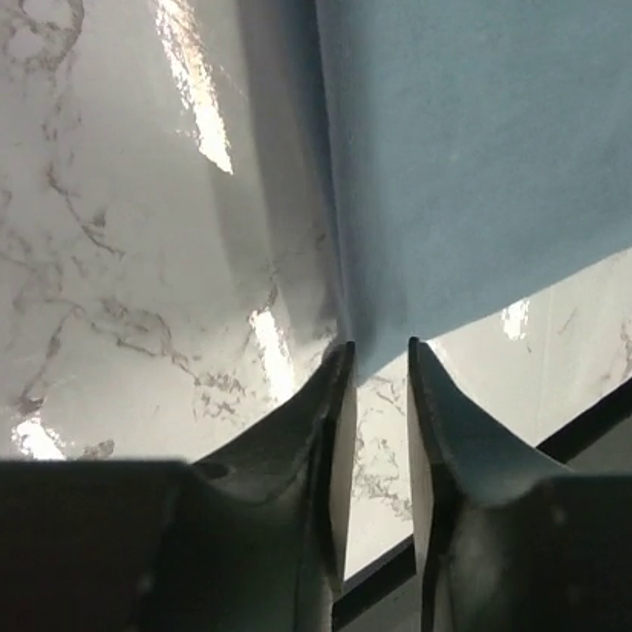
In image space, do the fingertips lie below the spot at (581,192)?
Yes
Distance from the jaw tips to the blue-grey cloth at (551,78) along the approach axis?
Around 7.6 cm
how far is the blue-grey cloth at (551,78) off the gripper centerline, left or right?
Right: 5.1 cm
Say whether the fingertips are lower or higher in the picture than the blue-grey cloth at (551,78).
Lower
